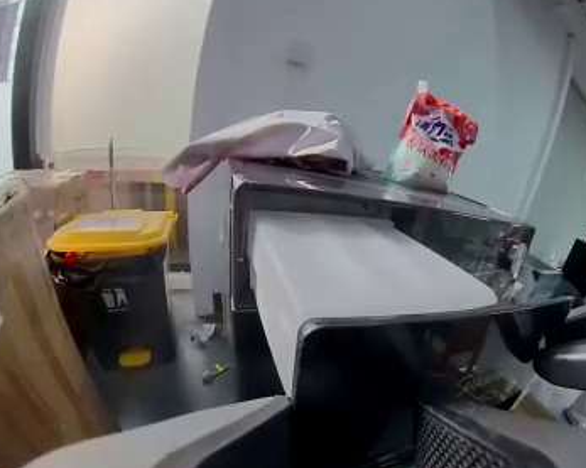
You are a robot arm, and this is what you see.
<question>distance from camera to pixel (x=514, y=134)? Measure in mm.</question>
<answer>1325mm.</answer>
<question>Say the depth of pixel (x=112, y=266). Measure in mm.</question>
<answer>Depth: 735mm.</answer>
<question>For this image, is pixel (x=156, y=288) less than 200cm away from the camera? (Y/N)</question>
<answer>Y</answer>
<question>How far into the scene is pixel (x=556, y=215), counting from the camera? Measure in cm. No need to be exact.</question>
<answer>Approximately 181cm.</answer>
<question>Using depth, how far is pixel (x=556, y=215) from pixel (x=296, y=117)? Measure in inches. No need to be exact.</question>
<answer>Estimated: 120in.</answer>
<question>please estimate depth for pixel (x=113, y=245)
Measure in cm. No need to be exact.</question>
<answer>It's about 72cm away.</answer>
